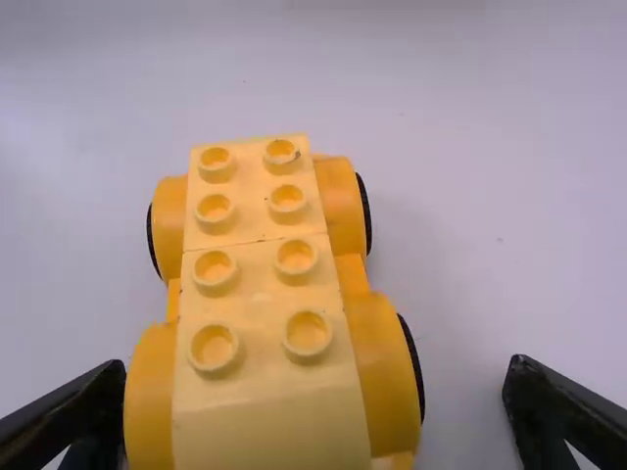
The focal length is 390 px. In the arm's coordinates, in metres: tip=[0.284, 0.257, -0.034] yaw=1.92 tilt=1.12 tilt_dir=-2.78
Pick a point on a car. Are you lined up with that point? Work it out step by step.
Car: at (260, 285)
Where the gripper would land if lowered vertically: (317, 380)
Gap right in the picture ≈ -0.010 m
Gap up in the picture ≈ 0.007 m
Picture right, in the arm's axes = (cos(yaw), sin(yaw)) = (cos(1.92), sin(1.92)) = (-0.342, 0.940)
Picture up, in the arm's axes = (-sin(yaw), cos(yaw)) = (-0.940, -0.342)
Move = gap right · picture right + gap up · picture up = -0.010 · (-0.342, 0.940) + 0.007 · (-0.940, -0.342) = (-0.003, -0.012) m
Target = tip + move = (0.284, 0.257) + (-0.003, -0.012) = (0.281, 0.245) m
Length of the move = √((-0.003)² + (-0.012)²) = 0.012 m
Lined up (within 0.02 m)? 0.012 < 0.02, so yes
